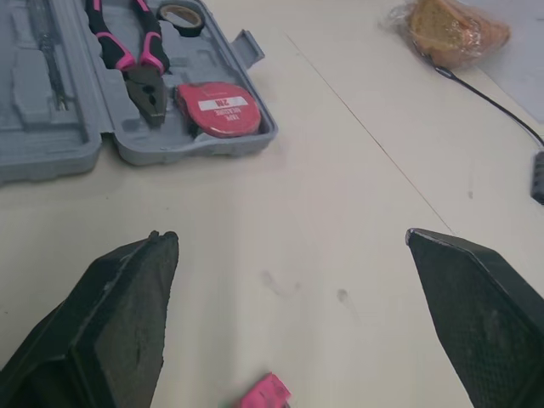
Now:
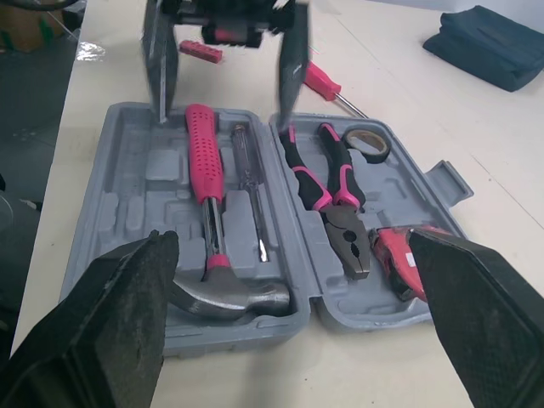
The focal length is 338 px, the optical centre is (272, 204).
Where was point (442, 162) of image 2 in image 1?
[243, 31]
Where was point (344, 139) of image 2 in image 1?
[158, 13]
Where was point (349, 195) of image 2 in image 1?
[152, 57]
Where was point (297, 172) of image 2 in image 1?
[100, 37]
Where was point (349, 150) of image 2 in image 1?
[160, 21]
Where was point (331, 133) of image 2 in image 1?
[141, 4]
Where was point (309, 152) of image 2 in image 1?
[122, 25]
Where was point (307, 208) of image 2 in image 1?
[108, 67]
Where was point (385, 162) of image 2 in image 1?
[200, 36]
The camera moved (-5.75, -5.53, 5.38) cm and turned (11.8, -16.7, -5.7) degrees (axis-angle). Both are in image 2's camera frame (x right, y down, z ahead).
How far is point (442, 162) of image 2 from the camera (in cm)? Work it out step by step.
In image 1: (243, 31)
Lens distortion: small
With the camera's turn undone = (243, 31) rotated by (-11.8, 16.7, 5.7) degrees = (354, 112)
Shift in x = 354 − 442 = -88 px
Pixels from centre = 354 − 272 = 82 px
Depth = (focal length × move right − pixels from centre × move ahead) ÷ shift = (338 × (-5.75) − 82 × 5.38) ÷ (-88) = (-1943.5 − 441.16) ÷ (-88) = -2384.66 ÷ (-88) = 27.1 cm
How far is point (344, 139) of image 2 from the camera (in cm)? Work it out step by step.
In image 1: (158, 13)
Lens distortion: small
With the camera's turn undone = (158, 13) rotated by (-11.8, 16.7, 5.7) degrees = (279, 98)
Shift in x = 279 − 344 = -65 px
Pixels from centre = 279 − 272 = 7 px
Depth = (focal length × move right − pixels from centre × move ahead) ÷ shift = (338 × (-5.75) − 7 × 5.38) ÷ (-65) = (-1943.5 − 37.66) ÷ (-65) = -1981.16 ÷ (-65) = 30.5 cm
